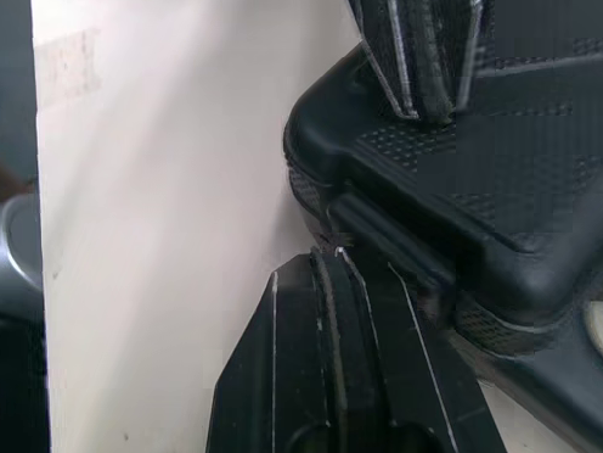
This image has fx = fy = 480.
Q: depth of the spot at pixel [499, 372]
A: About 3.2 inches.
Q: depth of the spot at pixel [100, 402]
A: About 5.1 inches.
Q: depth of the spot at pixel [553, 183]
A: About 2.9 inches.
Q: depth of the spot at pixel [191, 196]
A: About 6.0 inches.
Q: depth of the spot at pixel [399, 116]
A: About 3.4 inches.
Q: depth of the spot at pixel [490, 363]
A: About 3.2 inches.
